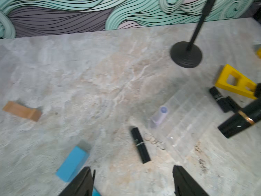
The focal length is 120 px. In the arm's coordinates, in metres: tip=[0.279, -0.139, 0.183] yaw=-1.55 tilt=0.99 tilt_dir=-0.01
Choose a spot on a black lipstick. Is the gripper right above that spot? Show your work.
Black lipstick: pixel (140, 144)
Where the gripper would land: (129, 174)
Gap right in the image ≈ 0.024 m
Gap up in the image ≈ 0.055 m
Image right, in the arm's axes = (cos(yaw), sin(yaw)) = (cos(-1.55), sin(-1.55)) = (0.021, -1.000)
Image up, in the arm's axes = (-sin(yaw), cos(yaw)) = (1.000, 0.021)
Move = gap right × image right + gap up × image up = 0.024 × (0.021, -1.000) + 0.055 × (1.000, 0.021) = (0.056, -0.023) m
Goal = tip + move = (0.279, -0.139) + (0.056, -0.023) = (0.335, -0.162) m
Length of the move = √(0.056² + (-0.023)²) = 0.061 m
Lined up (within 0.02 m)? 0.061 ≥ 0.02, so no
